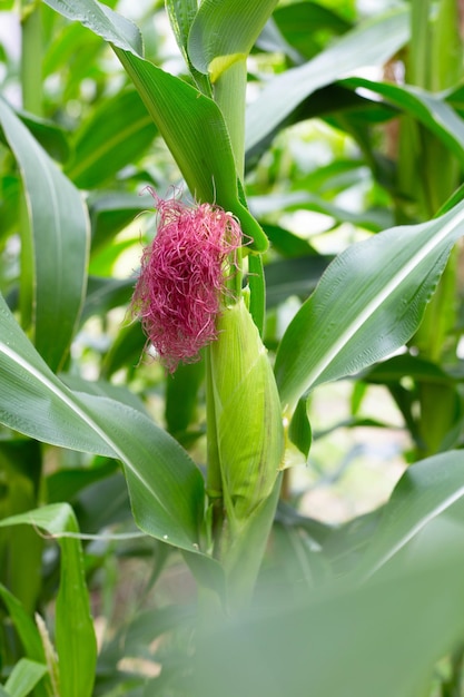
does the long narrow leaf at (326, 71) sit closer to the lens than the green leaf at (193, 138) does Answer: no
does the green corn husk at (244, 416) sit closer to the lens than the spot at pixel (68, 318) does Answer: yes
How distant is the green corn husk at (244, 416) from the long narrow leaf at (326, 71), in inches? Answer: 20.9 in
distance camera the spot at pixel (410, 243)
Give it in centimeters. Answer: 95.5 cm
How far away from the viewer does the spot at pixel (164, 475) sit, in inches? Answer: 35.7 in
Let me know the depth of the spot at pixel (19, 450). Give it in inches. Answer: 47.3 in
